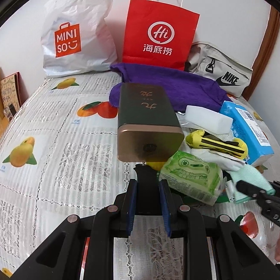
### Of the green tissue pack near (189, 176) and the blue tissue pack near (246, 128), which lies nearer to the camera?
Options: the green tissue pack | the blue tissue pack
the green tissue pack

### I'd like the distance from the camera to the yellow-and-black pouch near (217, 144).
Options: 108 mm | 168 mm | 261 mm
168 mm

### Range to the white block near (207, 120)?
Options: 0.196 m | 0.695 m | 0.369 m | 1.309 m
0.196 m

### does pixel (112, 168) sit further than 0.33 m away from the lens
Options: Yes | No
No

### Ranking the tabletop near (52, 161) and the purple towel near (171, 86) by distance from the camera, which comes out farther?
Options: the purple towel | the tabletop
the purple towel

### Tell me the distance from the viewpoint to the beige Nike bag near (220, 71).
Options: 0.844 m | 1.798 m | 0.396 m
0.396 m

